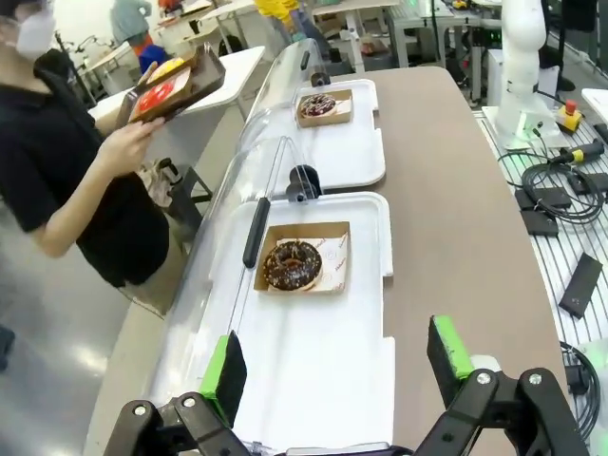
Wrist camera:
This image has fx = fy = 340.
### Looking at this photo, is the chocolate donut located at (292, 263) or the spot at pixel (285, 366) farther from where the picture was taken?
The chocolate donut located at (292, 263).

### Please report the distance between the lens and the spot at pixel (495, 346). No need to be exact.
40 cm.

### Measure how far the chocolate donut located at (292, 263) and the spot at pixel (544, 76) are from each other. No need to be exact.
215 cm.

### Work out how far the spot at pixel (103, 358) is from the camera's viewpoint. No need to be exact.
157 cm.

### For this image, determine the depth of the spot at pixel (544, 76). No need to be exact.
163 cm.

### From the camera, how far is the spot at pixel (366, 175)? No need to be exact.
67 cm.

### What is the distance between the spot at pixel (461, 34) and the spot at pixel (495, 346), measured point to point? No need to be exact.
278 cm.

